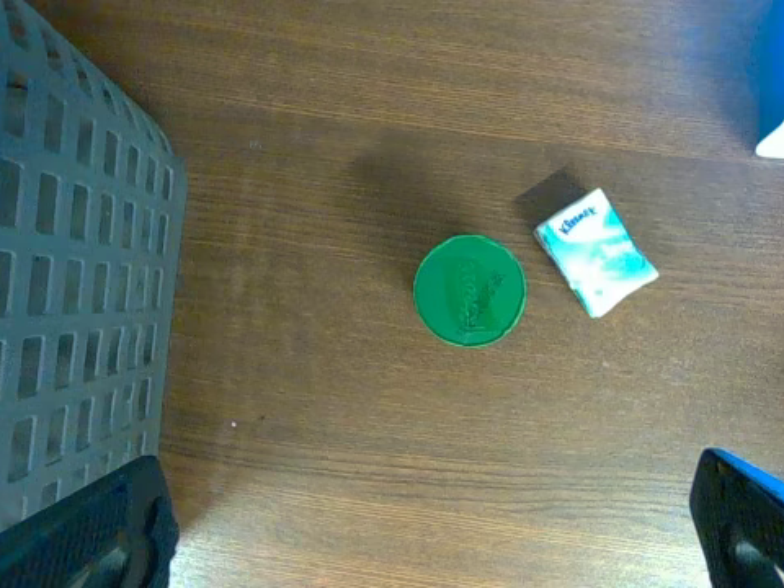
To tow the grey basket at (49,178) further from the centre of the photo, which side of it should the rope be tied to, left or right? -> left
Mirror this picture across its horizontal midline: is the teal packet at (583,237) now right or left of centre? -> right
